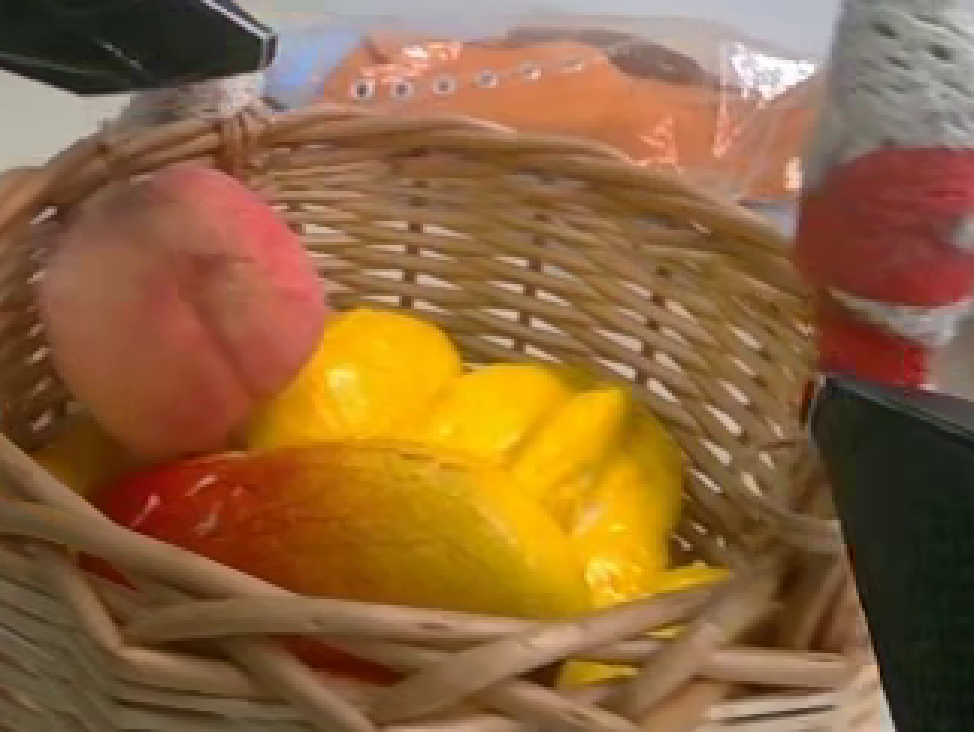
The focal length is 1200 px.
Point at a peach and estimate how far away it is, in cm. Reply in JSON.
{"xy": [179, 310], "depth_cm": 25.5}
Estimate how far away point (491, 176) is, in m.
0.322
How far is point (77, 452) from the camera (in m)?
0.270
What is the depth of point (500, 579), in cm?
20.6
